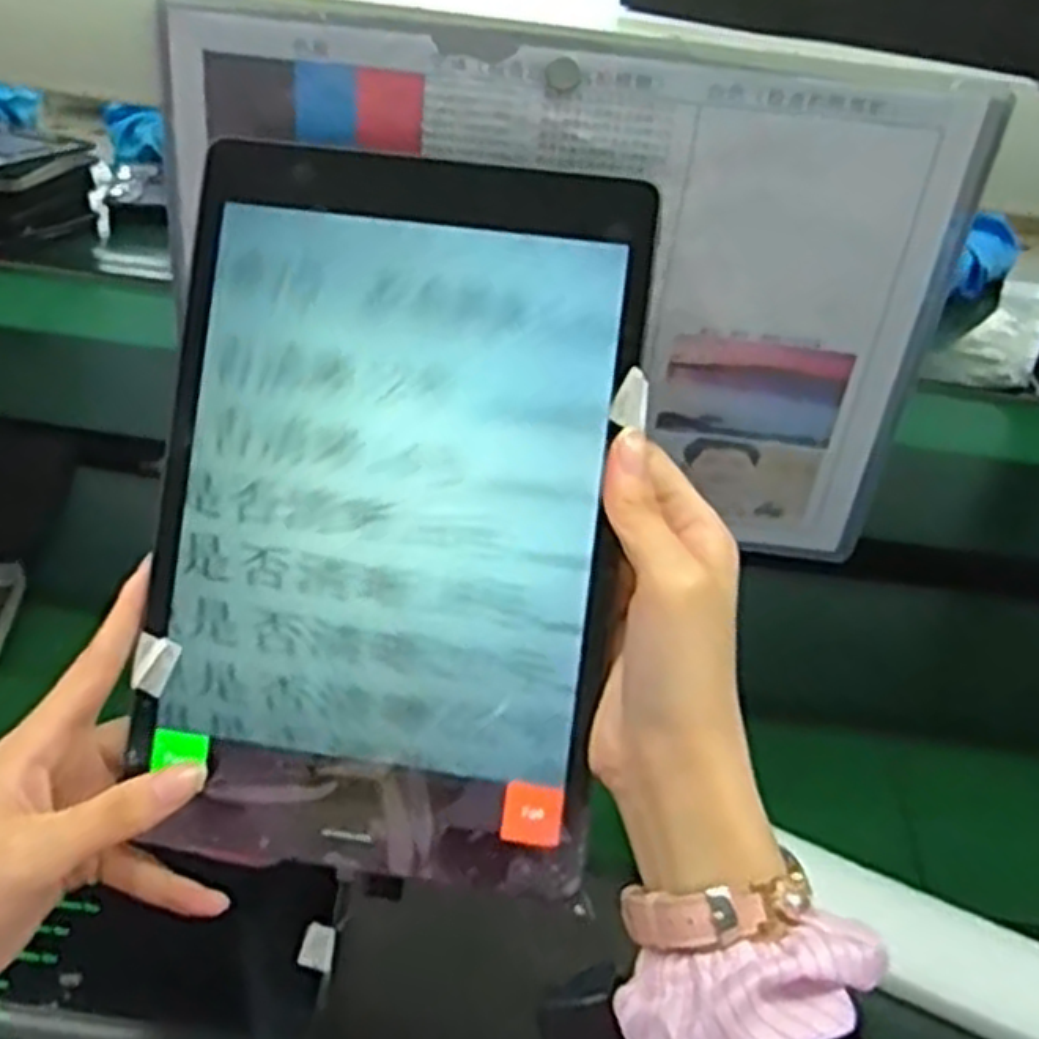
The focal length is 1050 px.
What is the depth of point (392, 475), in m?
0.385
